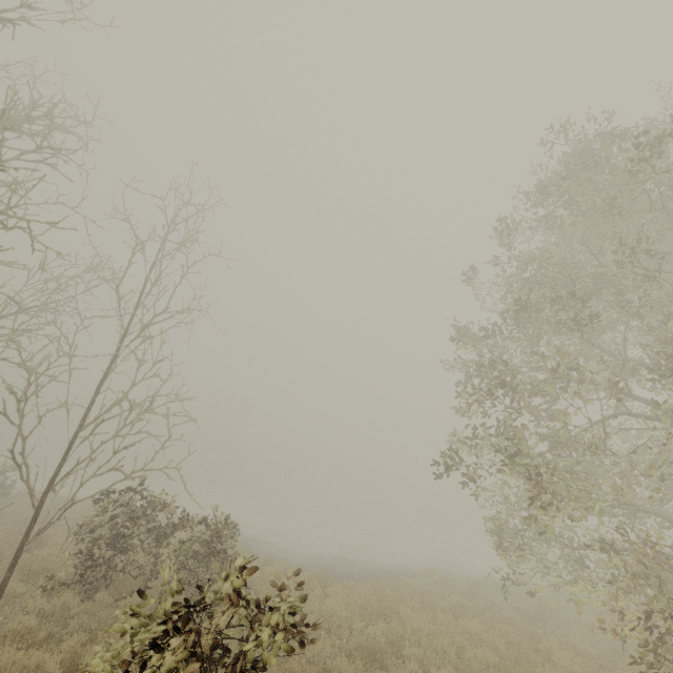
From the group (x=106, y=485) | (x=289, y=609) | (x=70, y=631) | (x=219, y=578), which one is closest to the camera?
(x=289, y=609)

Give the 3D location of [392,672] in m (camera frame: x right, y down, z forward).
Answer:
(1.19, 7.10, 7.11)

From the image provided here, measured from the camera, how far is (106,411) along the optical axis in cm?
754

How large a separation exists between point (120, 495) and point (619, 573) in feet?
39.7

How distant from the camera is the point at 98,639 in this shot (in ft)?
21.7

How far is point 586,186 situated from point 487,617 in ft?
40.0

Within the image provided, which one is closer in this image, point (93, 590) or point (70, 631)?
point (70, 631)

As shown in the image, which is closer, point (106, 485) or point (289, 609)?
point (289, 609)

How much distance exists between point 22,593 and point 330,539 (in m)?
17.8

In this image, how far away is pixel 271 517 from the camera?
29.3 m

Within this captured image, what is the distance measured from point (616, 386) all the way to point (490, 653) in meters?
7.10

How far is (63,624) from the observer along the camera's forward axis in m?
7.17

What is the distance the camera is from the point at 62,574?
8.20m

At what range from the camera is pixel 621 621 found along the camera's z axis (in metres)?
6.32

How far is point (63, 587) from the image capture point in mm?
8375

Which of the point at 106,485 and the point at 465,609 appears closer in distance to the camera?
the point at 465,609

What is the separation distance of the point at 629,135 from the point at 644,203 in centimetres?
257

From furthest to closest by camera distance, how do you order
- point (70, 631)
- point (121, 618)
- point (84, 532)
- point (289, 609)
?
point (84, 532)
point (70, 631)
point (289, 609)
point (121, 618)

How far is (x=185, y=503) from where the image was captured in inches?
1203

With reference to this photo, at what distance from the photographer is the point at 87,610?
7566mm
